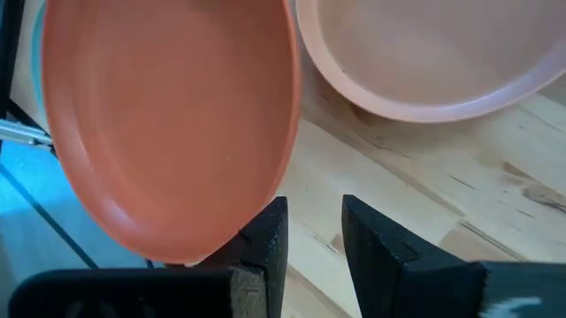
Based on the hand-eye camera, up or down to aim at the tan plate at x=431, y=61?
up
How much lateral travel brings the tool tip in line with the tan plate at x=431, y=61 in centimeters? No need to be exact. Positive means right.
+9
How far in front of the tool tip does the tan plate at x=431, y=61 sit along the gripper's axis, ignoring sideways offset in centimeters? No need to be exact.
12
